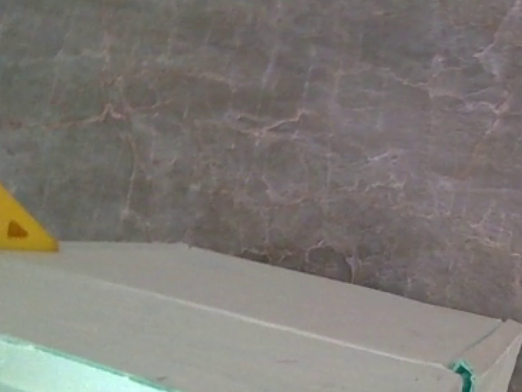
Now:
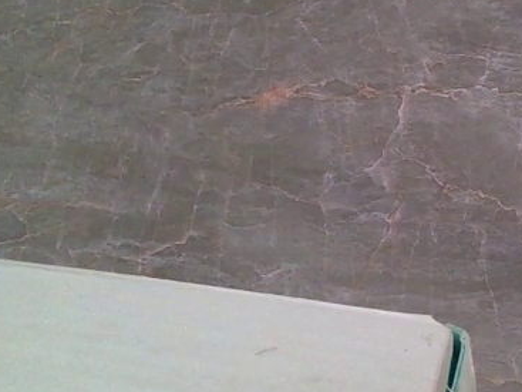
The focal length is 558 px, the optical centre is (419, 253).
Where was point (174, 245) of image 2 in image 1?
[288, 122]
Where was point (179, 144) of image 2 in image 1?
[291, 17]
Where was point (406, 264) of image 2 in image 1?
[509, 158]
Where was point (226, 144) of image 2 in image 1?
[337, 19]
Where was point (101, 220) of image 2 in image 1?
[221, 92]
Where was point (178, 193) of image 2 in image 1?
[291, 69]
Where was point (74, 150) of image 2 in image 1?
[193, 18]
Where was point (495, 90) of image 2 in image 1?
out of view
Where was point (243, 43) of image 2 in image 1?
out of view
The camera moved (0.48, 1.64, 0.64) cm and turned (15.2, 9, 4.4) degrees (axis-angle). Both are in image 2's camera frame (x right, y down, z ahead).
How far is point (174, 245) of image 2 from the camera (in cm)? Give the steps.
Same point in image 1: (288, 122)
Lens distortion: small
Corrected for the turn = (288, 122) rotated by (-15.2, -9, -4.4) degrees = (191, 284)
Disparity in y = 284 − 245 = 39 px
Pixels from centre = 284 − 253 = 31 px
Depth = (focal length × move down − pixels from centre × move ahead) / disparity = (558 × 1.64 − 31 × 0.64) / 39 = (915.12 − 19.84) / 39 = 895.28 / 39 = 23.0 cm
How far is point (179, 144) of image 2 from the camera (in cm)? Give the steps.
Same point in image 1: (291, 17)
Lens distortion: small
Corrected for the turn = (291, 17) rotated by (-15.2, -9, -4.4) degrees = (195, 183)
Disparity in y = 183 − 144 = 39 px
Pixels from centre = 183 − 253 = -70 px
Depth = (focal length × move down − pixels from centre × move ahead) / disparity = (558 × 1.64 − (-70) × 0.64) / 39 = (915.12 − (-44.8)) / 39 = 959.92 / 39 = 24.6 cm
